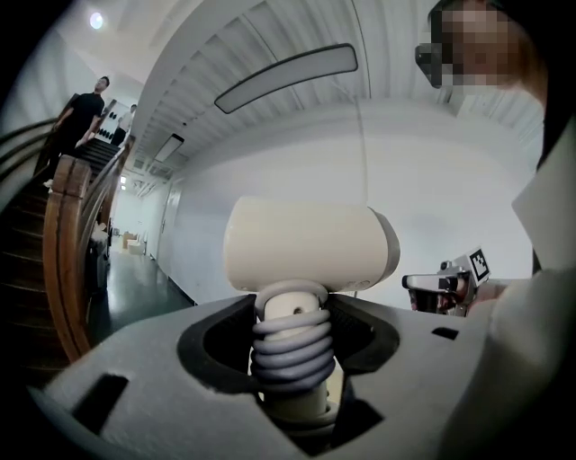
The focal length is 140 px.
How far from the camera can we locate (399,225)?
0.735 meters

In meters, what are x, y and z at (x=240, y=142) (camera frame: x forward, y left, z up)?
(1.657, 0.668, 1.203)

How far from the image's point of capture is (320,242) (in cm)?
8.9

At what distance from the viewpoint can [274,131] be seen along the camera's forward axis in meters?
1.388

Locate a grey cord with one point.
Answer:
(290, 346)

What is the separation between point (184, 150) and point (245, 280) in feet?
11.237

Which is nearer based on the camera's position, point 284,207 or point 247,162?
point 284,207

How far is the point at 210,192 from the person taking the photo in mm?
1756

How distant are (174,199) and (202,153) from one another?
1.254m

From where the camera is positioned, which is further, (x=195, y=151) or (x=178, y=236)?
(x=195, y=151)

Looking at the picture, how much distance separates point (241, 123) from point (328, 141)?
4.330 ft

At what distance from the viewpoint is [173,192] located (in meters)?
2.671

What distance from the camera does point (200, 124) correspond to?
60.60 inches

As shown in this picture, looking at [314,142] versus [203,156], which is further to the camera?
[203,156]

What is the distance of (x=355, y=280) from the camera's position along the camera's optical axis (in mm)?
94

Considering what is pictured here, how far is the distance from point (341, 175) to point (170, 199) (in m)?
3.759

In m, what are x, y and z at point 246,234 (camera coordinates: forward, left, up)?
(0.088, 0.028, -0.005)

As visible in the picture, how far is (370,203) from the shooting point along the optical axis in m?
0.842
